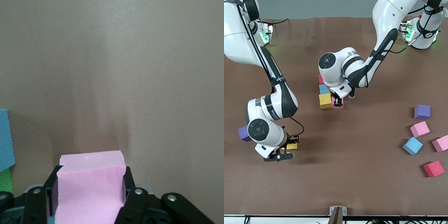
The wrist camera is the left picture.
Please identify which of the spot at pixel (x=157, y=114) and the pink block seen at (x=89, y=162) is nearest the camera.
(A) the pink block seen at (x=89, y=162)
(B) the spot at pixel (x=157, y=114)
(A) the pink block seen at (x=89, y=162)

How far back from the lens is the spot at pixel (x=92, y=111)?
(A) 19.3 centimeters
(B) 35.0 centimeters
(A) 19.3 centimeters

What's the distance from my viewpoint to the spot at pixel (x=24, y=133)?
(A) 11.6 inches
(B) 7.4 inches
(B) 7.4 inches

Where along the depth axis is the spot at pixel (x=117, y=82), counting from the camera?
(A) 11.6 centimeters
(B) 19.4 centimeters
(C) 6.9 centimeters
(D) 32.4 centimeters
(B) 19.4 centimeters

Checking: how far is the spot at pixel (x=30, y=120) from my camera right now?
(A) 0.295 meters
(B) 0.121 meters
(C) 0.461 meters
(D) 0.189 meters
(D) 0.189 meters

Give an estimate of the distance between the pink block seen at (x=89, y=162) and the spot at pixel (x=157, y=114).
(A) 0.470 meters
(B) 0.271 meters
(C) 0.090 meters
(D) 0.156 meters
(C) 0.090 meters

